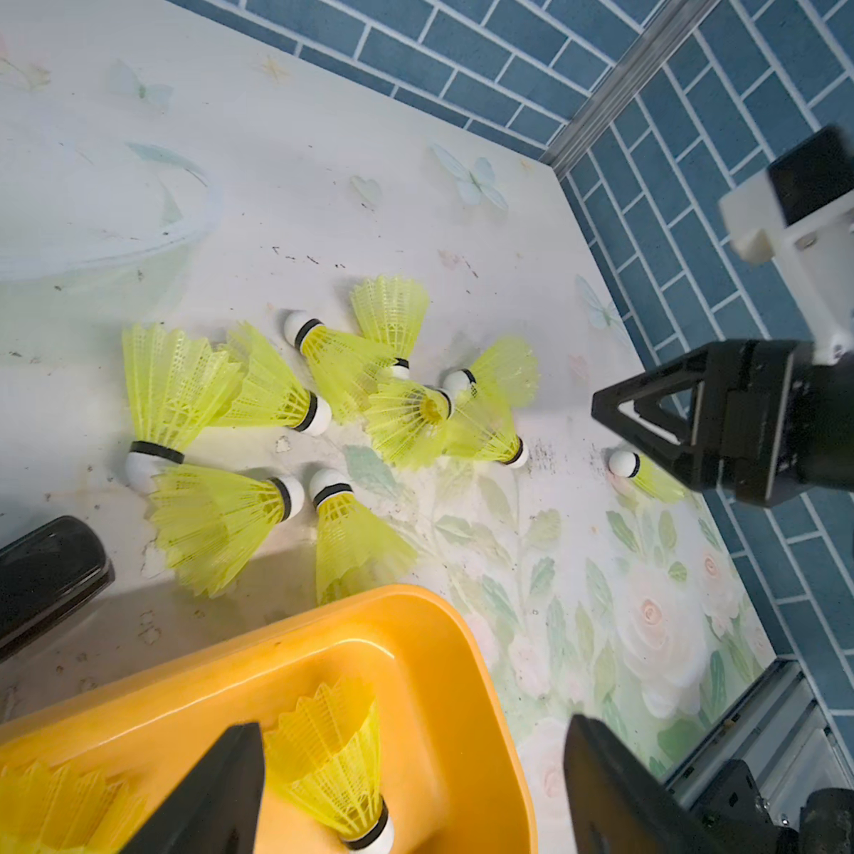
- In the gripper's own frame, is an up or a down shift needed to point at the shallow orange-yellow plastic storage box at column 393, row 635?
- down
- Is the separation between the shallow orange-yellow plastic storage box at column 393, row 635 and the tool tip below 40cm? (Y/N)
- Y
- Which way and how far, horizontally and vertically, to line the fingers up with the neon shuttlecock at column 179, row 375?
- left by 12.1cm, then up by 1.1cm
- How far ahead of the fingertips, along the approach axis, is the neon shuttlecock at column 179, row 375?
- 17.8cm
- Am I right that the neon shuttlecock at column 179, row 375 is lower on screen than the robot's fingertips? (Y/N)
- N
